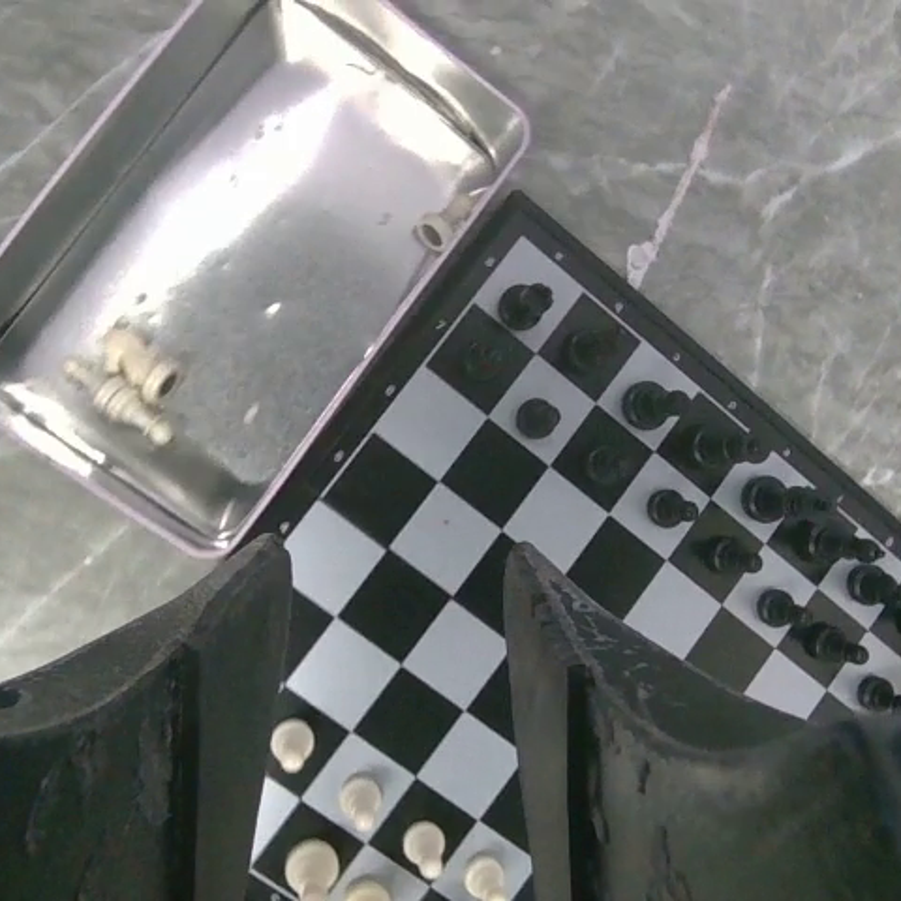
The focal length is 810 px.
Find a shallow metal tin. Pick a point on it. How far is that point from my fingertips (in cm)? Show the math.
Where the fingertips would meet: pixel (396, 551), depth ≈ 14.9 cm
Shallow metal tin: pixel (301, 126), depth ≈ 31.5 cm
Ahead = object depth − fingertip depth = 31.5 − 14.9 = 16.6 cm
Right of the fingertips ≈ -4.4 cm
Down from the fingertips ≈ -14.6 cm
Total distance = √(ahead² + right² + down²) = √(16.6² + (-4.4)² + (-14.6)²) = 22.5 cm
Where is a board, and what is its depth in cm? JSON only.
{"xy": [423, 487], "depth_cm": 31.1}
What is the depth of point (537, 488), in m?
0.318
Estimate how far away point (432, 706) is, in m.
0.314
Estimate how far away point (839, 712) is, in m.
0.344
